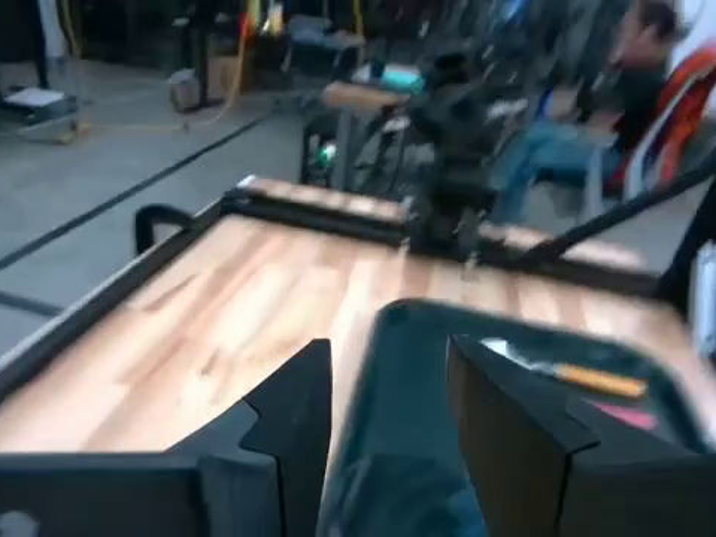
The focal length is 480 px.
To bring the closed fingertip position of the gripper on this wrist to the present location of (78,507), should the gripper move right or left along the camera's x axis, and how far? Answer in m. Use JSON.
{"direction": "left", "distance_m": 0.028}

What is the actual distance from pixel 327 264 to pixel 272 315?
0.155 meters

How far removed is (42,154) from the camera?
3380 mm

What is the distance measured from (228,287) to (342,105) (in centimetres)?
159.6

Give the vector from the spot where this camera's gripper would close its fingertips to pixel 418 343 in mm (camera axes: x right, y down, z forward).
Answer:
(66, 71, 476)

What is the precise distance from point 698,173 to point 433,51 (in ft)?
1.303

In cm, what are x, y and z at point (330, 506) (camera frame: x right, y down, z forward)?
(-2.2, 18.5, 37.2)

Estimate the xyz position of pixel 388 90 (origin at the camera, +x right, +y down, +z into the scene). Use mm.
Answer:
(130, -769, 2096)

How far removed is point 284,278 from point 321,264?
7.1cm

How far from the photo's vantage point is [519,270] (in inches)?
30.96

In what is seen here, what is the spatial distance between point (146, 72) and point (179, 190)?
2.860m

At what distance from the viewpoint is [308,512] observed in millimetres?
74

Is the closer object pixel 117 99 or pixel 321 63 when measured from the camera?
pixel 321 63

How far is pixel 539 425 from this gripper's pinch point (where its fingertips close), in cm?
4.7

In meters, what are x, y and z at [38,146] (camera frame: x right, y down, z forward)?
(-2.374, -0.901, 3.489)

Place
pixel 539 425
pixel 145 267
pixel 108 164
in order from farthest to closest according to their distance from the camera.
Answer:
pixel 108 164 > pixel 145 267 > pixel 539 425

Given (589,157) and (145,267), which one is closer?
(145,267)

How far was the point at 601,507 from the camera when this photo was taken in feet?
0.172

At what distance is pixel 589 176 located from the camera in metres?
2.137

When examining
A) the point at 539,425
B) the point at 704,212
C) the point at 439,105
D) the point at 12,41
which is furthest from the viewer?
the point at 12,41

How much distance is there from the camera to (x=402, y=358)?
0.558m

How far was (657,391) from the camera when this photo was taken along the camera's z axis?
563mm

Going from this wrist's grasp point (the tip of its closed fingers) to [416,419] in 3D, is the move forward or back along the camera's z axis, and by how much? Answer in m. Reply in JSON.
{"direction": "forward", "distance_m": 0.368}

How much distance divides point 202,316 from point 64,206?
2.673 meters

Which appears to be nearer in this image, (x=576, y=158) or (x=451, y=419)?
(x=451, y=419)

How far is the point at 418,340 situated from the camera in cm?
59.2

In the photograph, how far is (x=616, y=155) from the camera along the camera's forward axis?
2.111m
